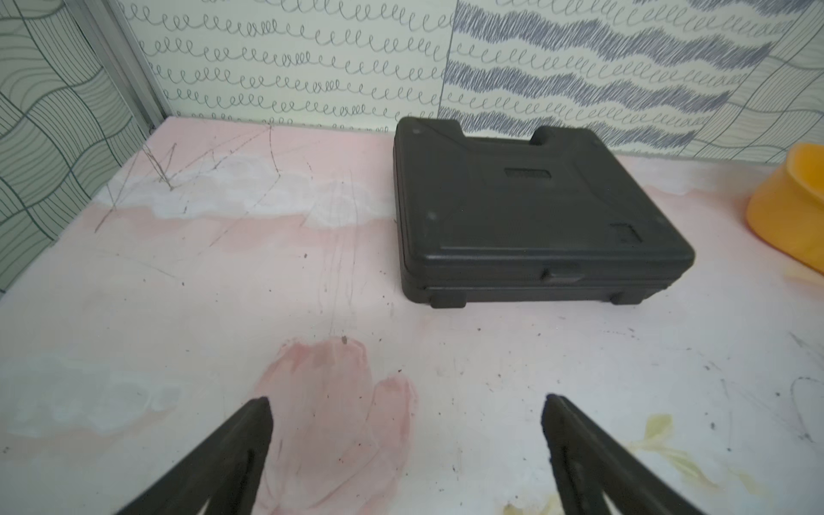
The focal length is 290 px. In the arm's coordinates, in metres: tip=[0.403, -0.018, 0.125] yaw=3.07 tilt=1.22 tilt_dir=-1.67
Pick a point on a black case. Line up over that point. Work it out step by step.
Black case: pixel (528, 220)
Spot straight below the gripper: (394, 471)
Error right in the image ≈ 0.097 m
Error up in the image ≈ 0.141 m
Image right, in the arm's axes = (cos(yaw), sin(yaw)) = (cos(3.07), sin(3.07)) = (-0.997, 0.072)
Image up, in the arm's axes = (-sin(yaw), cos(yaw)) = (-0.072, -0.997)
Move = error right · image right + error up · image up = 0.097 · (-0.997, 0.072) + 0.141 · (-0.072, -0.997) = (-0.107, -0.134) m
New position = tip + move = (0.403, -0.018) + (-0.107, -0.134) = (0.296, -0.152) m
Distance to move = √((-0.107)² + (-0.134)²) = 0.171 m
Already lined up (within 0.02 m)? 0.171 ≥ 0.02, so no
